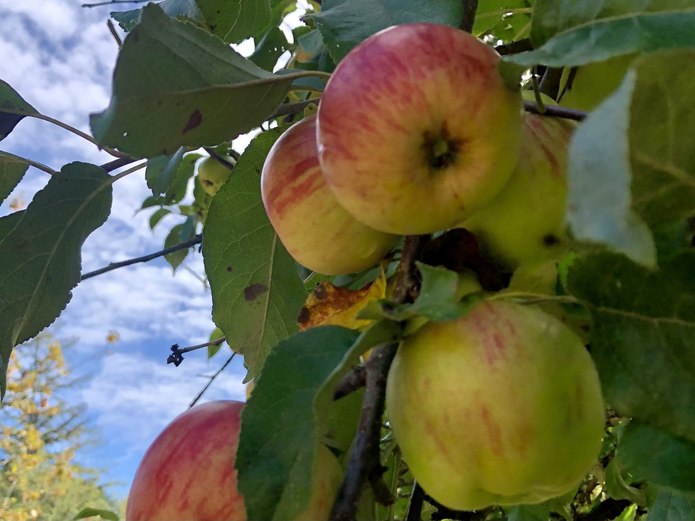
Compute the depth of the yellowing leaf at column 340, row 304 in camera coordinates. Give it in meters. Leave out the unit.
0.275
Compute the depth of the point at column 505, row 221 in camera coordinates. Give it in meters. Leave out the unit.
0.225
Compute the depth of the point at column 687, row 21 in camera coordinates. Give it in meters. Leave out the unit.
0.197
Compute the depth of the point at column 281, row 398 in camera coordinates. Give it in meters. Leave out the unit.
0.195
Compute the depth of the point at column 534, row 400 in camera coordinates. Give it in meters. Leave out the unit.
0.191
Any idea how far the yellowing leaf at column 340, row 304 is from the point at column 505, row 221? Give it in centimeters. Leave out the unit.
7.2
